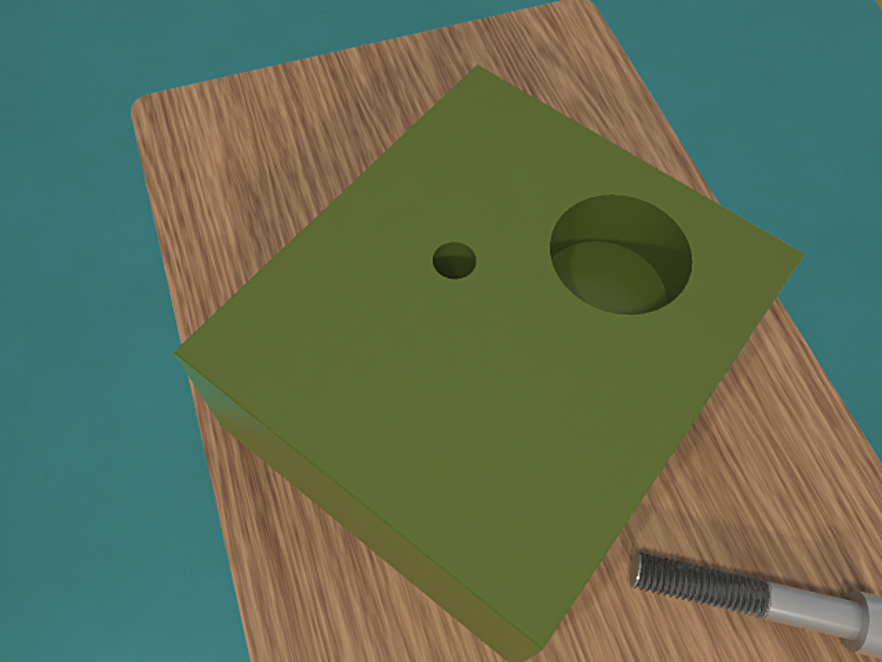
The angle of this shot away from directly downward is 27°.
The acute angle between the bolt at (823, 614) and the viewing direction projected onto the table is 80°.
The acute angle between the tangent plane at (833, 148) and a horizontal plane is 0°.
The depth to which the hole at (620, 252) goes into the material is 0.027 meters.
